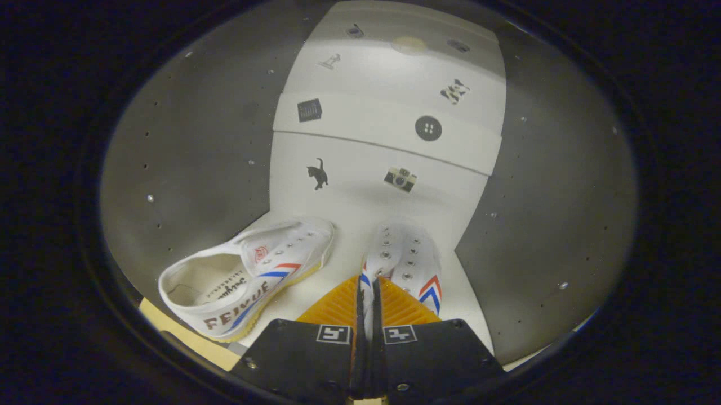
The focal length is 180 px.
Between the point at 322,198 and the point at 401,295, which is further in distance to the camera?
the point at 322,198

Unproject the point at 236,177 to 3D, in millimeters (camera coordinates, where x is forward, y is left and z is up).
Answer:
(191, 169, 40)

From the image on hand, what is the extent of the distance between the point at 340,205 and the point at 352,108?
0.167 m

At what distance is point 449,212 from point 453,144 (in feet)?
0.388

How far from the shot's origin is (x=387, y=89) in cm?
19.9

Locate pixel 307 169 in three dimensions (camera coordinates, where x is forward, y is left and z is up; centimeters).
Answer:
(26.0, 8.7, 6.1)

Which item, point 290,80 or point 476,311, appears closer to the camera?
point 476,311

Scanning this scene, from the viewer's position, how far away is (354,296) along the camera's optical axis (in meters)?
0.112

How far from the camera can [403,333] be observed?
0.063m

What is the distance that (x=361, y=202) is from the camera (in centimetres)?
27.1

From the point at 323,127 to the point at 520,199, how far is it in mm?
280

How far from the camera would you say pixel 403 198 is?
0.856 feet

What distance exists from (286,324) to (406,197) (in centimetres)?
23.4

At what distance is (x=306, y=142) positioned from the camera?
243 mm

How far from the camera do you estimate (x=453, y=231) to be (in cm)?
27.2

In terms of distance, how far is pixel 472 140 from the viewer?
0.210 meters

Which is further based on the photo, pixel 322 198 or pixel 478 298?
pixel 322 198

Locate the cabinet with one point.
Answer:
(186,169)
